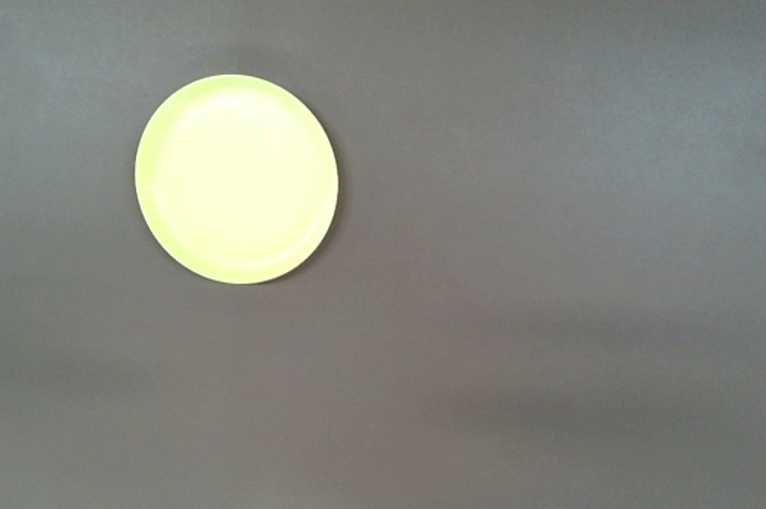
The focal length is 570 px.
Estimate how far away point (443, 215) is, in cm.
53.6
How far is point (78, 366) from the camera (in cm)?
58.6
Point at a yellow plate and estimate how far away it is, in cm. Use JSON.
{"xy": [236, 180], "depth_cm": 52.7}
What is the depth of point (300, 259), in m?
0.536
